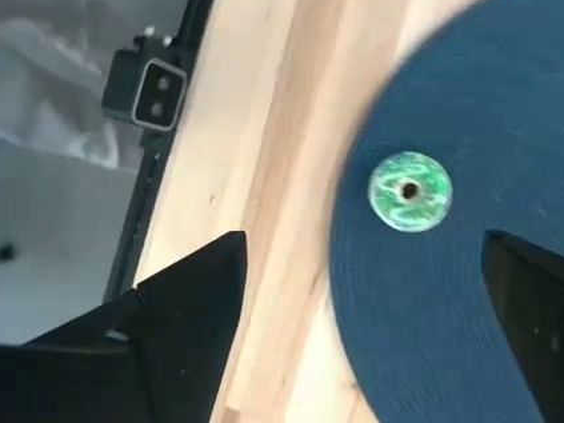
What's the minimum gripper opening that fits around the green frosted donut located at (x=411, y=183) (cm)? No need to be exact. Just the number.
5
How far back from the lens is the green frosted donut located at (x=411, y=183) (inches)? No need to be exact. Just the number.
11
